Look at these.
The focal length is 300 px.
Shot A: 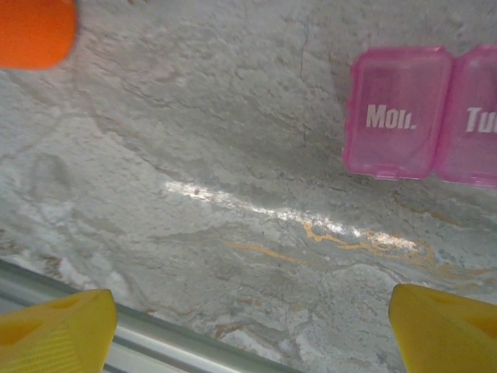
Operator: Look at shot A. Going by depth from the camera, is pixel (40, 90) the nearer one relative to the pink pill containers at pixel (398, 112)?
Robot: no
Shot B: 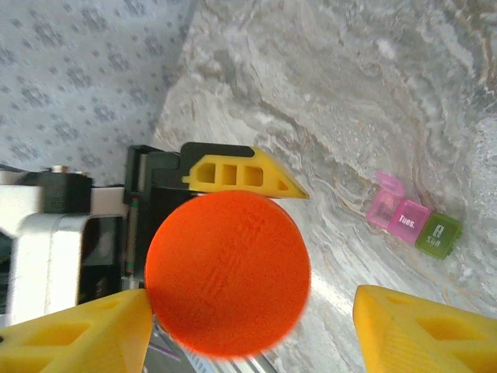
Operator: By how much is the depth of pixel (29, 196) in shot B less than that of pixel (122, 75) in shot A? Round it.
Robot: 0.03 m
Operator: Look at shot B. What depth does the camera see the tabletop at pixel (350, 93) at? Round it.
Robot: 0.39 m
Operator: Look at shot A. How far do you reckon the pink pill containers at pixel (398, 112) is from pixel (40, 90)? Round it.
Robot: 0.17 m
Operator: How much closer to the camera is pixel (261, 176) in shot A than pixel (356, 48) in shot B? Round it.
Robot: 0.25 m
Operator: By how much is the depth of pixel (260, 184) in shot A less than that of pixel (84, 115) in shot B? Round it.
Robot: 0.51 m
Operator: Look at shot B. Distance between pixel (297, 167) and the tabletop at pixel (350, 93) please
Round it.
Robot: 0.12 m
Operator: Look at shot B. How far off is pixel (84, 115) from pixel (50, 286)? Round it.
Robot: 0.64 m
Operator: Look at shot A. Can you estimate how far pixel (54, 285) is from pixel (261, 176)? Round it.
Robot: 0.17 m
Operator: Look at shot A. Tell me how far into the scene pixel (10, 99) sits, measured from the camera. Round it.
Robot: 0.17 m
